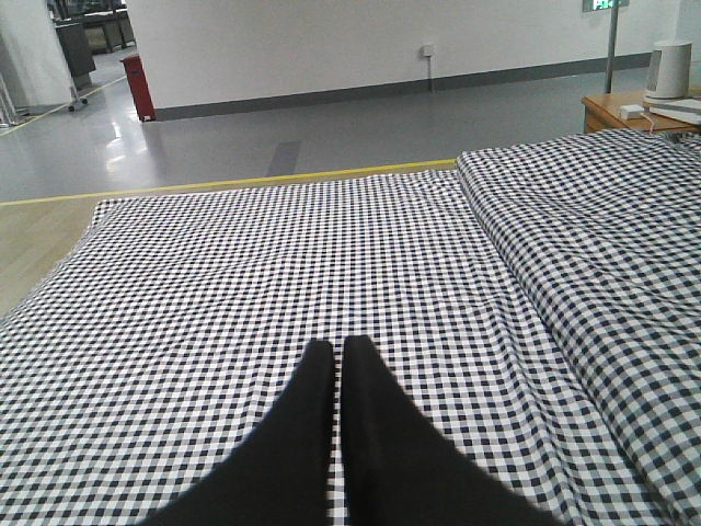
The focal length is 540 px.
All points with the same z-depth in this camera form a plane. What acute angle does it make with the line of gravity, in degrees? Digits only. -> 29
